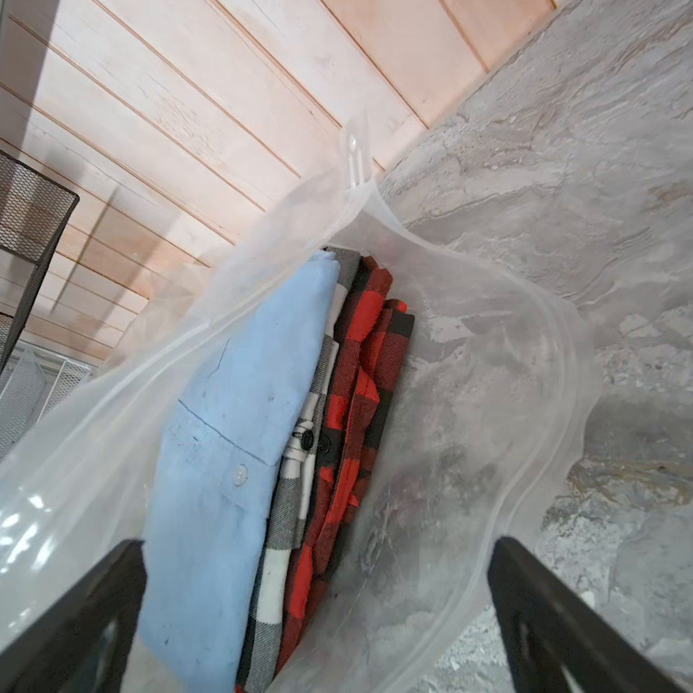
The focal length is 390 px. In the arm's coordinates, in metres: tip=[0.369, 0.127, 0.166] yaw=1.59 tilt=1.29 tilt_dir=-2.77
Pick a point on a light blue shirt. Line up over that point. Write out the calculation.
Light blue shirt: at (232, 418)
Where the gripper would land: (586, 611)
Offset right in the image: about -0.137 m
Offset up in the image: about 0.104 m
Image right, in the arm's axes = (cos(yaw), sin(yaw)) = (cos(1.59), sin(1.59)) = (-0.019, 1.000)
Image up, in the arm's axes = (-sin(yaw), cos(yaw)) = (-1.000, -0.019)
Move = offset right * image right + offset up * image up = -0.137 * (-0.019, 1.000) + 0.104 * (-1.000, -0.019) = (-0.101, -0.139) m
New position = tip + move = (0.369, 0.127) + (-0.101, -0.139) = (0.268, -0.012) m
Distance to move = sqrt((-0.101)^2 + (-0.139)^2) = 0.172 m
Lined up already (within 0.02 m)? 0.172 >= 0.02, so no
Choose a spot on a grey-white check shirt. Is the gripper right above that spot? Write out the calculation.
Grey-white check shirt: at (291, 480)
Where the gripper would land: (586, 611)
Offset right in the image: about -0.117 m
Offset up in the image: about 0.067 m
Image right, in the arm's axes = (cos(yaw), sin(yaw)) = (cos(1.59), sin(1.59)) = (-0.019, 1.000)
Image up, in the arm's axes = (-sin(yaw), cos(yaw)) = (-1.000, -0.019)
Move = offset right * image right + offset up * image up = -0.117 * (-0.019, 1.000) + 0.067 * (-1.000, -0.019) = (-0.065, -0.118) m
New position = tip + move = (0.369, 0.127) + (-0.065, -0.118) = (0.304, 0.009) m
Distance to move = sqrt((-0.065)^2 + (-0.118)^2) = 0.135 m
Lined up (within 0.02 m)? 0.135 >= 0.02, so no
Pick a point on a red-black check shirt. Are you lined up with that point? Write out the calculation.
Red-black check shirt: at (359, 389)
Where the gripper would land: (586, 611)
Offset right in the image: about -0.075 m
Offset up in the image: about 0.118 m
Image right, in the arm's axes = (cos(yaw), sin(yaw)) = (cos(1.59), sin(1.59)) = (-0.019, 1.000)
Image up, in the arm's axes = (-sin(yaw), cos(yaw)) = (-1.000, -0.019)
Move = offset right * image right + offset up * image up = -0.075 * (-0.019, 1.000) + 0.118 * (-1.000, -0.019) = (-0.117, -0.077) m
New position = tip + move = (0.369, 0.127) + (-0.117, -0.077) = (0.252, 0.050) m
Distance to move = sqrt((-0.117)^2 + (-0.077)^2) = 0.140 m
Lined up (within 0.02 m)? 0.140 >= 0.02, so no
